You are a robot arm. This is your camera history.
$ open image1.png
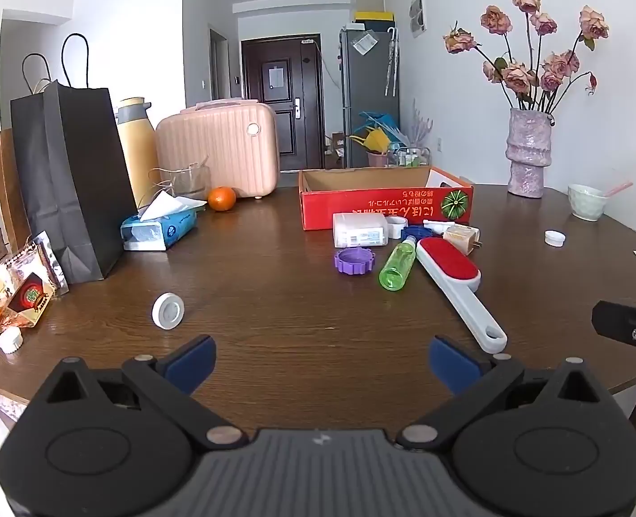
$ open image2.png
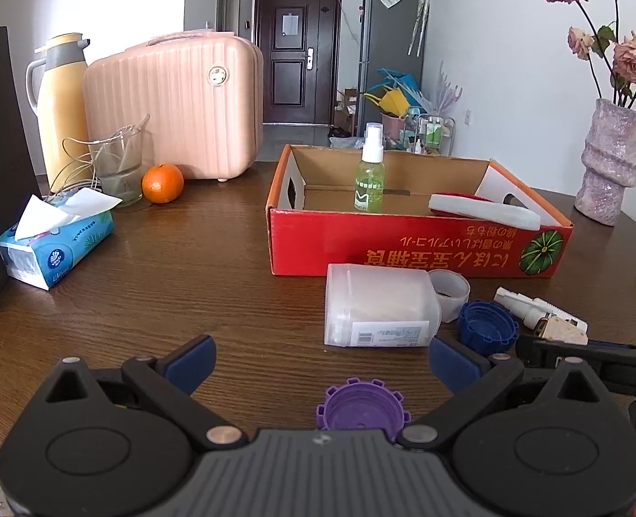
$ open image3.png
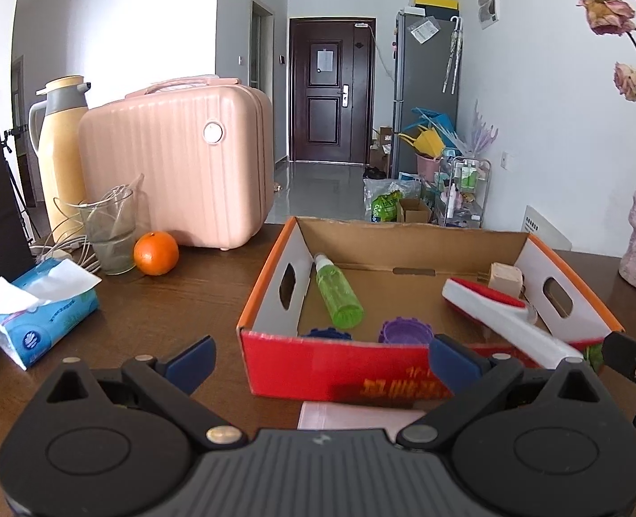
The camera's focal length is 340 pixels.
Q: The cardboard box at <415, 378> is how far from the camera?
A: about 0.224 metres
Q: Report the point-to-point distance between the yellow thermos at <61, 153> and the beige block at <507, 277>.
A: about 0.710 metres
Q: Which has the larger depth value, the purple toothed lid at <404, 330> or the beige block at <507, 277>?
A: the beige block
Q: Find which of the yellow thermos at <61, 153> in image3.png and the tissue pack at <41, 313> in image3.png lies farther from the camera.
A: the yellow thermos
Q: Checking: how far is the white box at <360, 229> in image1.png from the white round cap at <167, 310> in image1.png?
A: about 0.300 metres
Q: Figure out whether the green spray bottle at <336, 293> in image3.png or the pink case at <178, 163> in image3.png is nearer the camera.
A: the green spray bottle
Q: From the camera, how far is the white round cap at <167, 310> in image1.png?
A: about 0.342 metres
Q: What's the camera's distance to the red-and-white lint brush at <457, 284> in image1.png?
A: about 0.363 metres
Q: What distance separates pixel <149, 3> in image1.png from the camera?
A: about 2.135 metres
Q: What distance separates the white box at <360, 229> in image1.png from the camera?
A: about 0.504 metres
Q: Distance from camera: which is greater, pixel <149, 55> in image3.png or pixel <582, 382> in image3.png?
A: pixel <149, 55> in image3.png
